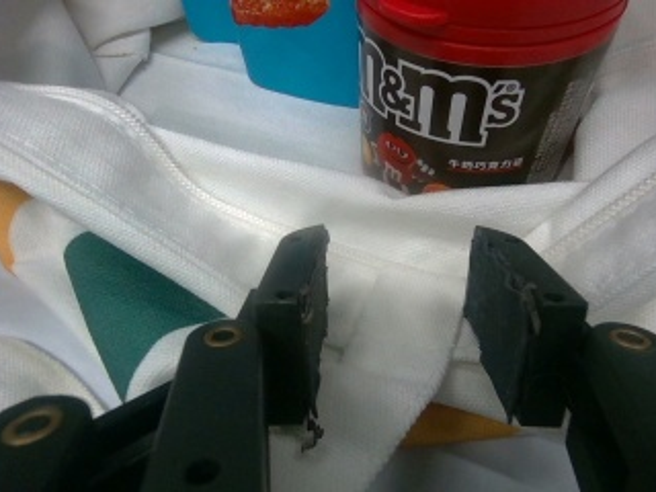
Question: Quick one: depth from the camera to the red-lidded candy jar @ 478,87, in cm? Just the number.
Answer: 9.6

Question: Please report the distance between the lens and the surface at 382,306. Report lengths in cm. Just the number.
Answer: 10.8

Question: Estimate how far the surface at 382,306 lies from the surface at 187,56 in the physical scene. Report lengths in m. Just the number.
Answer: 0.168

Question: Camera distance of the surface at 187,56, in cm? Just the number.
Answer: 21.3

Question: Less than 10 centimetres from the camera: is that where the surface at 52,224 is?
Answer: no

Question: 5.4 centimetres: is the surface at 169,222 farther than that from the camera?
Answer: yes

